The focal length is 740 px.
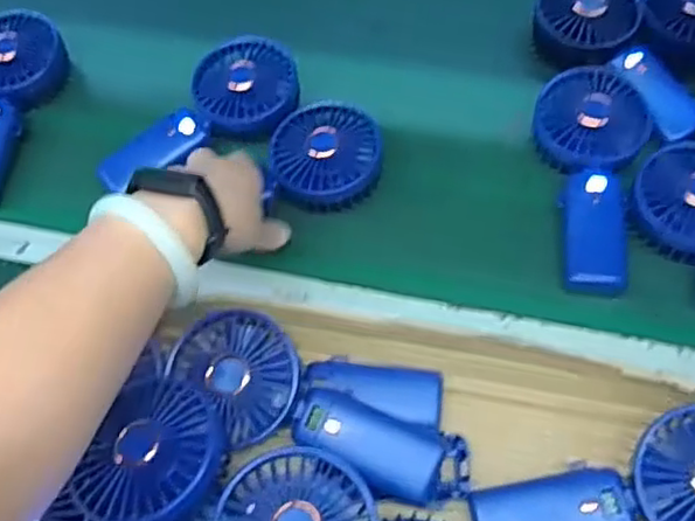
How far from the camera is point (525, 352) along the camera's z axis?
1.590 feet

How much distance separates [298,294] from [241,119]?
15.9cm

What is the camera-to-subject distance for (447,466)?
1.590 feet

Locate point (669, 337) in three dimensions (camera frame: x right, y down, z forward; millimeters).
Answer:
(228, 54, 527)

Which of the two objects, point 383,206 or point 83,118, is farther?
point 83,118

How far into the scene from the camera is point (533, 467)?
47.9 cm

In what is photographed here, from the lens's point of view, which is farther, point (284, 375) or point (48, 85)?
point (48, 85)

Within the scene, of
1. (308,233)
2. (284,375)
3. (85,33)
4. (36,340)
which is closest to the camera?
(36,340)

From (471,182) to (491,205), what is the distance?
0.024 metres

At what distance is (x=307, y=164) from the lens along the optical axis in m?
0.571

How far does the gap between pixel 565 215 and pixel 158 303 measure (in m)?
0.313

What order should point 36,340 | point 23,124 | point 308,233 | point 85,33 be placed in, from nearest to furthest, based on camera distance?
point 36,340 < point 308,233 < point 23,124 < point 85,33

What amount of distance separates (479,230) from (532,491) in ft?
0.647

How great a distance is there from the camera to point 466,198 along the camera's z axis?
0.576m

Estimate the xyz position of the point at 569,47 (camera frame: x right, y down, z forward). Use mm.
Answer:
(190, -183, 632)

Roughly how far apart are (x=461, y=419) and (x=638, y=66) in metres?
0.331

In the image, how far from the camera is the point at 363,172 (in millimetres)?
571

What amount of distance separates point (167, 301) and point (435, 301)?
0.215 meters

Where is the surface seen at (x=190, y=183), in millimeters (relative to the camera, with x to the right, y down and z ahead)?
(-89, -44, 420)

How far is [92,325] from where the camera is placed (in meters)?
0.354

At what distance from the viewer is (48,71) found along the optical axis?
63.8cm

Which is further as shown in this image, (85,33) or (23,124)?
(85,33)

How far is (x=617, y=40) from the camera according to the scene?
62.0 centimetres
